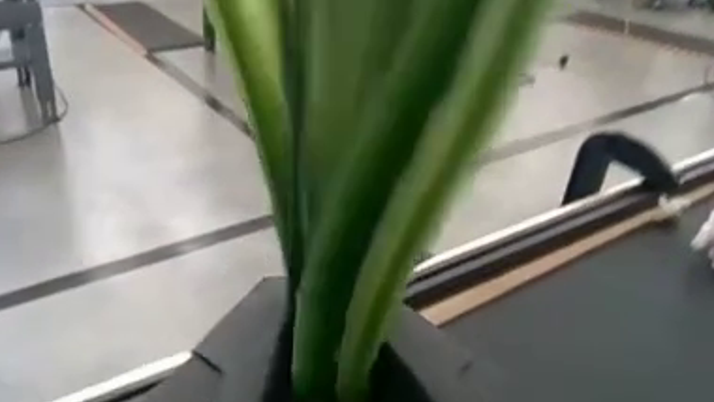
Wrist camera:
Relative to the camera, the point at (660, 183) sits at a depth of 62.8 centimetres.
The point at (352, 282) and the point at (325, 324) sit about 0.7 centimetres from each other.
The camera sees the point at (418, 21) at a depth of 7.2 centimetres.
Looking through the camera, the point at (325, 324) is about 8.6 centimetres away.
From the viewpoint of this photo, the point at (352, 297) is 8.5 centimetres away.
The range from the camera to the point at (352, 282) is 8.5 centimetres.
